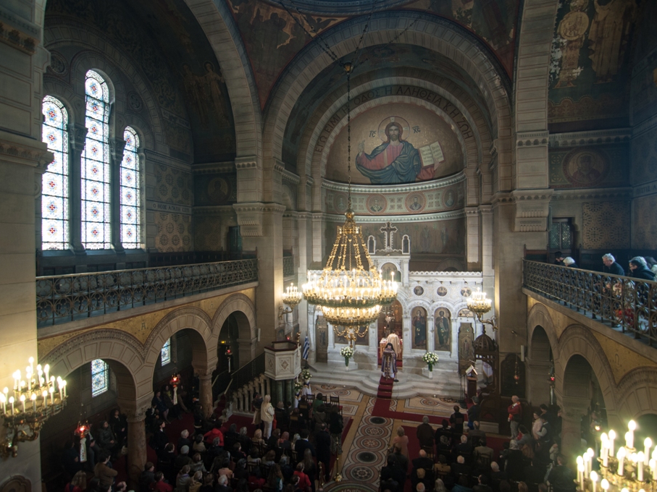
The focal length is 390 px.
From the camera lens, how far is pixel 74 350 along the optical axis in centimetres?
698

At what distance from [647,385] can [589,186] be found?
25.5ft

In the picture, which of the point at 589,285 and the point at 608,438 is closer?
the point at 608,438

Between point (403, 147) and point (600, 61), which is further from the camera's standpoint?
point (403, 147)

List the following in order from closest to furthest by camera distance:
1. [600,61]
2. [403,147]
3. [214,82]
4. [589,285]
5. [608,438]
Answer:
[608,438] < [589,285] < [600,61] < [214,82] < [403,147]

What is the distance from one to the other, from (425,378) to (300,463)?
9.88 m

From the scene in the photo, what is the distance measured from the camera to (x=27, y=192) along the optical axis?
571cm

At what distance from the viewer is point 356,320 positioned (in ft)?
28.1

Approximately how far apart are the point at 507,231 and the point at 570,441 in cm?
544

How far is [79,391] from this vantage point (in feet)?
34.7

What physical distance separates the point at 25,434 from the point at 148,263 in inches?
318

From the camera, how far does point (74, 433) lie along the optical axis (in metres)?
9.35

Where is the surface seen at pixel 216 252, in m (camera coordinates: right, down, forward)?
(-4.49, 0.28, 15.39)

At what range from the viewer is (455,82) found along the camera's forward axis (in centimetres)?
1556

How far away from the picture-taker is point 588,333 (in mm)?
6697

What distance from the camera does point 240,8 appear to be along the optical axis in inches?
460

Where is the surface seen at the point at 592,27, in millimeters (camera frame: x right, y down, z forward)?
(6509, -5388, 9686)

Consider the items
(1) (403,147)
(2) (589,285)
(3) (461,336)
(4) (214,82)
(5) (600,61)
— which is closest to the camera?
(2) (589,285)

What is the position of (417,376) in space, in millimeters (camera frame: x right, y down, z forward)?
(3680, 5429, 16127)

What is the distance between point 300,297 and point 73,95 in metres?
10.2

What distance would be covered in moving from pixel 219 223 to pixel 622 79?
44.2 feet

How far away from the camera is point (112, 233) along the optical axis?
11854mm
